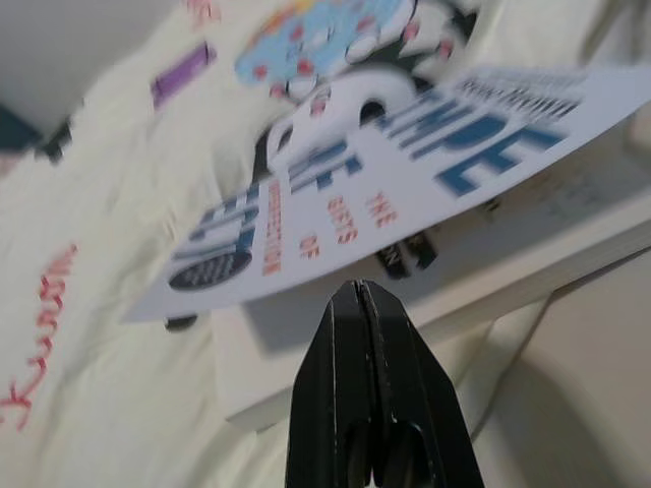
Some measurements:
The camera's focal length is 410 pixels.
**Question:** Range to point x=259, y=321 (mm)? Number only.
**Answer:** 189

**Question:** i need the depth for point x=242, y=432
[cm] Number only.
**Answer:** 17.1

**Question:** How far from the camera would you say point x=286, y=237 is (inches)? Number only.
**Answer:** 7.2

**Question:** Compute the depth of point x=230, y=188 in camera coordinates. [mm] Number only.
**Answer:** 285

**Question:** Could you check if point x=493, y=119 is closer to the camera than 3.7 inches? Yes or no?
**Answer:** no

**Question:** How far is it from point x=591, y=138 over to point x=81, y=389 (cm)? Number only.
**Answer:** 24.8

